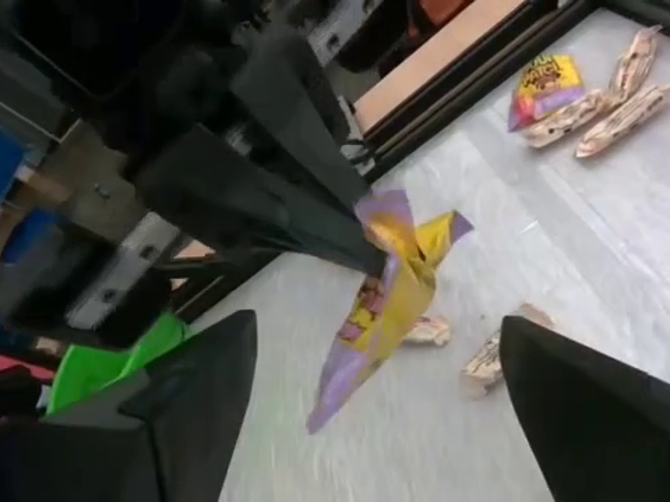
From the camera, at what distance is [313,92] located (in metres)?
0.15

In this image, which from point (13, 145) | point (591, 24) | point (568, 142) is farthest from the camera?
point (13, 145)

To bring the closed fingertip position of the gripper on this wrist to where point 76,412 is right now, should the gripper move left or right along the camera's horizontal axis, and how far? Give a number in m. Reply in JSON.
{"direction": "left", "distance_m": 0.046}

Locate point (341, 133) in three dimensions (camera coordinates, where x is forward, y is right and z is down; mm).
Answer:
(174, 2, -45)

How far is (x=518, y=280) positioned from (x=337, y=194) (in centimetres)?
27.7

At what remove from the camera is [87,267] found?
146mm

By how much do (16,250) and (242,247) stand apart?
14.597 feet

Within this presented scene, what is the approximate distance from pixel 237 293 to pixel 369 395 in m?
0.28

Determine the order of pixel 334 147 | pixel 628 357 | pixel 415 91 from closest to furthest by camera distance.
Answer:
1. pixel 334 147
2. pixel 628 357
3. pixel 415 91

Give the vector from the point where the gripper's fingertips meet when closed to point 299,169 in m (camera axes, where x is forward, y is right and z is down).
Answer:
(0.029, -0.023, -0.044)

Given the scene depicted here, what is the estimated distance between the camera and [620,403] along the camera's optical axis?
2.63 inches

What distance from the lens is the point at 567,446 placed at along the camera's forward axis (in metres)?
0.08

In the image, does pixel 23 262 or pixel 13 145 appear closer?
pixel 23 262

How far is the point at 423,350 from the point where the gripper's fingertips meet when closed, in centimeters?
29.1

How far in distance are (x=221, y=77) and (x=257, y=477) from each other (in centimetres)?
39.6

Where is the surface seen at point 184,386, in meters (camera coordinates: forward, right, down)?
(0.067, -0.022, 0.020)

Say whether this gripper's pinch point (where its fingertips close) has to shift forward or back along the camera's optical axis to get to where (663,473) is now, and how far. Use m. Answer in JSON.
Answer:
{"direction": "back", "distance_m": 0.049}

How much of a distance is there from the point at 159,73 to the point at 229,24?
29 mm

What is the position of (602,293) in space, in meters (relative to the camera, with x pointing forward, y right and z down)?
(0.315, 0.189, 0.030)

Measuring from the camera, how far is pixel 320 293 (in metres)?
0.51

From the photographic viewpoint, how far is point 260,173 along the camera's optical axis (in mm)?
136

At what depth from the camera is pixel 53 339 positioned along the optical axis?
5.77 inches

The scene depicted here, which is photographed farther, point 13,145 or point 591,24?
point 13,145

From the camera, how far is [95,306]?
15.1 centimetres

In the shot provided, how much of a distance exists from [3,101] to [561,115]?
487.2cm

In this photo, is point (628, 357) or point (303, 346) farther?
point (303, 346)

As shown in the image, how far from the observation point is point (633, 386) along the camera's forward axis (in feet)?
0.23
